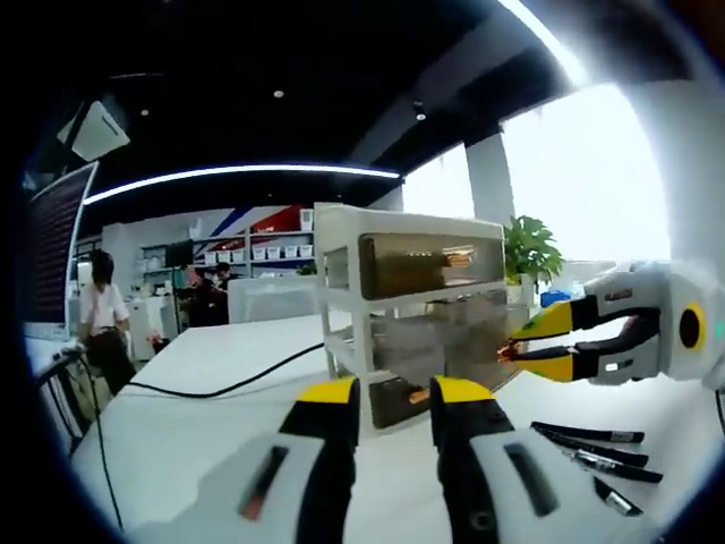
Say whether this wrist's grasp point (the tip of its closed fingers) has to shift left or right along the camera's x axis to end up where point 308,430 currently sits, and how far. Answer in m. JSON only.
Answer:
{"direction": "left", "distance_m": 0.025}

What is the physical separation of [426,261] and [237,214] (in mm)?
5355

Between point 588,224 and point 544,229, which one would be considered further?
point 588,224

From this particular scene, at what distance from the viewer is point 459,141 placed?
2.840m

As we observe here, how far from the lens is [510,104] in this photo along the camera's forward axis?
1.893 metres

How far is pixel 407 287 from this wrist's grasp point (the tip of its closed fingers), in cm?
11.7

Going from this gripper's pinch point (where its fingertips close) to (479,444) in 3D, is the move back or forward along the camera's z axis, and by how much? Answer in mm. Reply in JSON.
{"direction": "back", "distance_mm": 73}

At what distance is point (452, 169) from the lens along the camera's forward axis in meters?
3.094

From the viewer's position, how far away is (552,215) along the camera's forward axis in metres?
1.897

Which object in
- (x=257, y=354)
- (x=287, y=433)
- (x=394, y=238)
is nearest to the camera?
(x=287, y=433)

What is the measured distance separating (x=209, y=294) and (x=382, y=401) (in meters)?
3.776

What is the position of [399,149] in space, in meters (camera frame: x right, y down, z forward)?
(0.212, -2.073, 3.400)

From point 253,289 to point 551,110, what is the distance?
9.662 ft

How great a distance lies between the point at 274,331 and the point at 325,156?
11.968ft

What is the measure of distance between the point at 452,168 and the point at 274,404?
351.3 centimetres

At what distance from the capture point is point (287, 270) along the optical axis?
15.605ft

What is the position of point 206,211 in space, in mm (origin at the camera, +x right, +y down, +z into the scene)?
(-3872, -1468, 3931)

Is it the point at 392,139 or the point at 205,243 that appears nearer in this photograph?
the point at 392,139

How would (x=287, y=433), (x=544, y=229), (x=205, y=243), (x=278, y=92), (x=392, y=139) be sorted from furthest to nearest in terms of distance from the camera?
(x=205, y=243) → (x=392, y=139) → (x=278, y=92) → (x=544, y=229) → (x=287, y=433)

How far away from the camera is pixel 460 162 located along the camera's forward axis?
291.4 cm

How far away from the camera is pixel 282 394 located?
303mm

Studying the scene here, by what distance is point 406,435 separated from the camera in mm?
215

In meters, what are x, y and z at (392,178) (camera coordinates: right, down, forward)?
(0.129, -1.992, 4.430)

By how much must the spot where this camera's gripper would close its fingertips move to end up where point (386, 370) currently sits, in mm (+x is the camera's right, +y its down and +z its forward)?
(3, 32, 83)

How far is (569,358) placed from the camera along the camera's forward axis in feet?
0.397

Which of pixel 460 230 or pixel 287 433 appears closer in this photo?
pixel 287 433

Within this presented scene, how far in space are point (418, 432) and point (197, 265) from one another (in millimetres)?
5377
